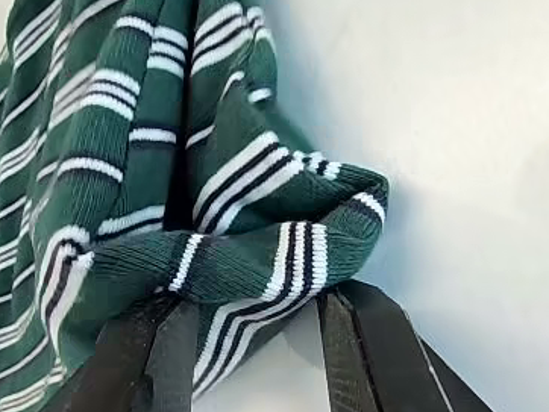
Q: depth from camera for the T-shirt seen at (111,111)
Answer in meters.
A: 0.109 m.
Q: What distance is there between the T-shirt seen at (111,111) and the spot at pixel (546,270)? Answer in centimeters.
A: 9.4 cm.
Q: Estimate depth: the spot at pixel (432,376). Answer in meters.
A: 0.063 m.
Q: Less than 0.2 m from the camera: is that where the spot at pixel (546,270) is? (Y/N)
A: Y.
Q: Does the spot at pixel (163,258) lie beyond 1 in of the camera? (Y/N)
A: Y.
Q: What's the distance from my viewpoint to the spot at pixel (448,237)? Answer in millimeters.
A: 90 mm.
